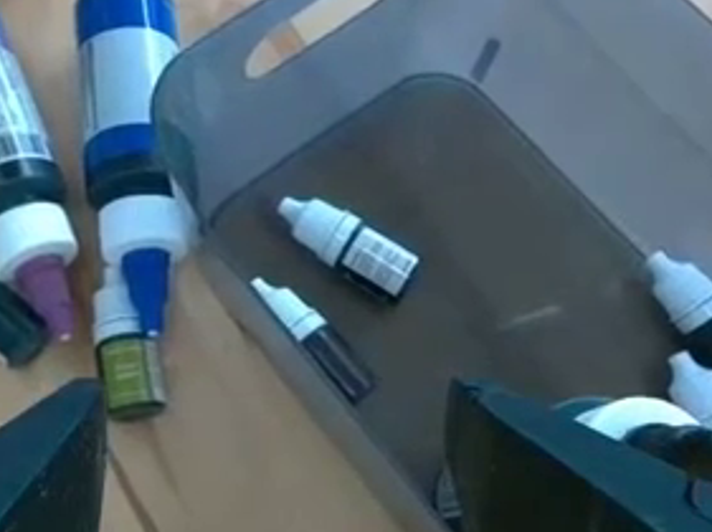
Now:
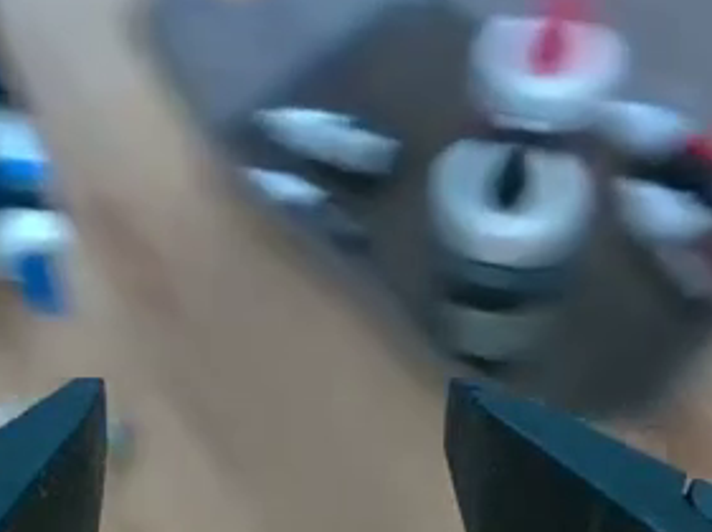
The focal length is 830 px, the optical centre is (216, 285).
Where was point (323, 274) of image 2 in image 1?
[320, 398]
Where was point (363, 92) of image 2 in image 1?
[388, 191]
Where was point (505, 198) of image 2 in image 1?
hidden
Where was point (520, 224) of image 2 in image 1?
hidden
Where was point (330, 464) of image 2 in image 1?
out of view
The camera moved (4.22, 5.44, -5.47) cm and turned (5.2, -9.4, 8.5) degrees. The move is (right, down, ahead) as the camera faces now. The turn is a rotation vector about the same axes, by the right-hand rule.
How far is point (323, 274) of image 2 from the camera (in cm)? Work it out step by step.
Same point in image 1: (320, 398)
Lens distortion: small
Corrected for the turn = (320, 398) rotated by (-5.2, 9.4, -8.5) degrees = (487, 453)
Shift in y = 453 - 274 = 179 px
Pixels from centre = 453 - 285 = 168 px
Depth = (focal length * move down - pixels from centre * move ahead) / shift = (830 * 5.44 - 168 * (-5.47)) / 179 = (4515.2 - (-918.96)) / 179 = 5434.16 / 179 = 30.4 cm
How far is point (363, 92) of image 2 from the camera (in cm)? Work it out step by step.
Same point in image 1: (388, 191)
Lens distortion: small
Corrected for the turn = (388, 191) rotated by (-5.2, 9.4, -8.5) degrees = (523, 228)
Shift in x = 523 - 363 = 160 px
Pixels from centre = 523 - 216 = 307 px
Depth = (focal length * move right - pixels from centre * move ahead) / shift = (830 * 4.22 - 307 * (-5.47)) / 160 = (3502.6 - (-1679.29)) / 160 = 5181.89 / 160 = 32.4 cm
